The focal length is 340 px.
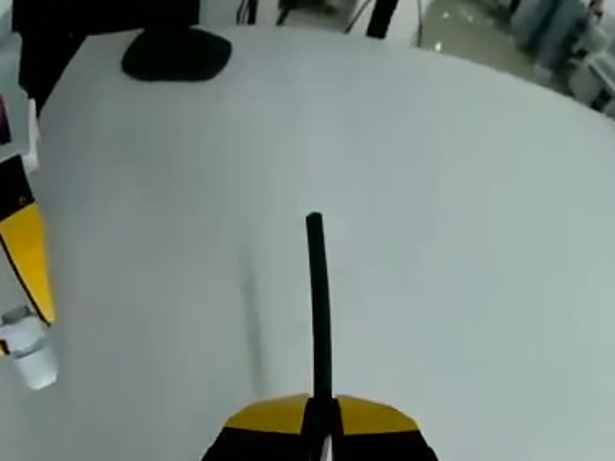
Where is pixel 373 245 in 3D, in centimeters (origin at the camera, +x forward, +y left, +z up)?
(21.3, -4.1, -0.9)

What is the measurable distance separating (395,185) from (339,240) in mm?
68

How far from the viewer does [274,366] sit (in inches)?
6.47

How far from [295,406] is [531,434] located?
186 mm

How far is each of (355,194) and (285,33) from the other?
0.23 meters

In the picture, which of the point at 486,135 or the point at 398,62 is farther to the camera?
the point at 398,62

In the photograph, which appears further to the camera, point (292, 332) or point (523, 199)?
point (523, 199)

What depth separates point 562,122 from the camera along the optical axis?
1.267 ft

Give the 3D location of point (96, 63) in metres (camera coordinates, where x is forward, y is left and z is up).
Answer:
(0.262, 0.208, 0.164)

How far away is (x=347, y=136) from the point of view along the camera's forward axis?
10.21 inches

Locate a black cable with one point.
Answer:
(318,288)

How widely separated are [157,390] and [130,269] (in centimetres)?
6.9

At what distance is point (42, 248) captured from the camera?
0.357 feet

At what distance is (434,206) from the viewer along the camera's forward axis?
240mm

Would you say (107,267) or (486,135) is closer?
(107,267)

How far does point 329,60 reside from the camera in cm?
31.5

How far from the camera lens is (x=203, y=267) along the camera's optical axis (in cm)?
18.4

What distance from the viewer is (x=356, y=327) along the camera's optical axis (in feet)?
0.60
